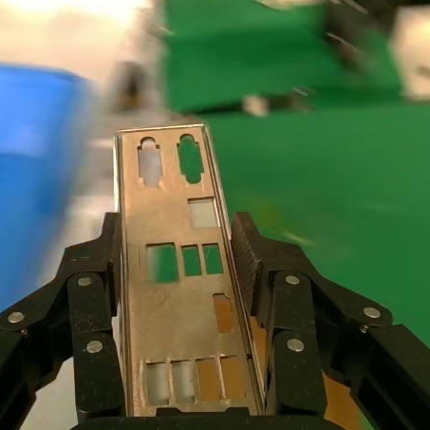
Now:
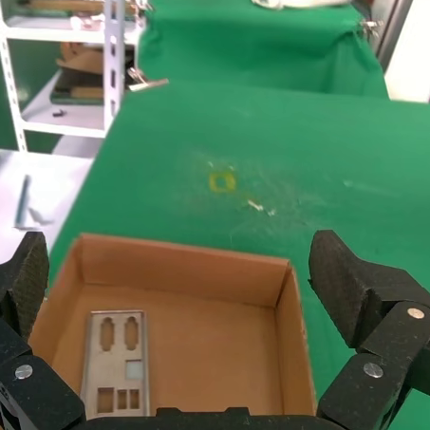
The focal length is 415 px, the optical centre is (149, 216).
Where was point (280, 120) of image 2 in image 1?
[303, 146]
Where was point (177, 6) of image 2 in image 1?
[187, 23]
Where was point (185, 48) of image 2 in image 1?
[200, 62]
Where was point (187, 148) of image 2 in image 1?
[231, 190]
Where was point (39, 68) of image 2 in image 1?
hidden
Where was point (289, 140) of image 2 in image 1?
[315, 166]
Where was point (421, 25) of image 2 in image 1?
out of view
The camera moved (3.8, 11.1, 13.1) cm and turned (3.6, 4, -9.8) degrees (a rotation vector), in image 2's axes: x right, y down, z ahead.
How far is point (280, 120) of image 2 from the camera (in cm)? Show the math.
Same point in image 1: (303, 146)
Lens distortion: small
Without the rotation = (303, 146) rotated by (-3.6, -4, 9.8) degrees = (277, 198)
Disparity in y = 198 - 120 = 78 px
Pixels from centre = 198 - 216 = -18 px
Depth = (focal length * move down - pixels from centre * move ahead) / disparity = (415 * 11.1 - (-18) * 13.1) / 78 = (4606.5 - (-235.8)) / 78 = 4842.3 / 78 = 62.1 cm
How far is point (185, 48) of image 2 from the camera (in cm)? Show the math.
Same point in image 1: (200, 62)
Lens distortion: small
Without the rotation = (200, 62) rotated by (-3.6, -4, 9.8) degrees = (193, 100)
Disparity in y = 100 - 48 = 52 px
Pixels from centre = 100 - 216 = -116 px
Depth = (focal length * move down - pixels from centre * move ahead) / disparity = (415 * 11.1 - (-116) * 13.1) / 52 = (4606.5 - (-1519.6)) / 52 = 6126.1 / 52 = 117.8 cm
